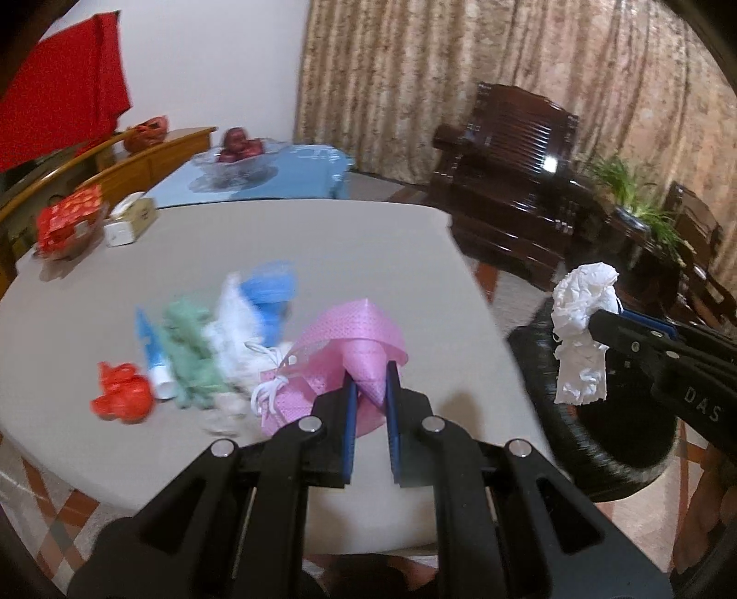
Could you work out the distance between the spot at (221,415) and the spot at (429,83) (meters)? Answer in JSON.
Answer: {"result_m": 2.306}
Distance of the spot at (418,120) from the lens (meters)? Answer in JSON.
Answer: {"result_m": 1.846}
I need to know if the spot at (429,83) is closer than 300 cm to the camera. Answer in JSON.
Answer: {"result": true}
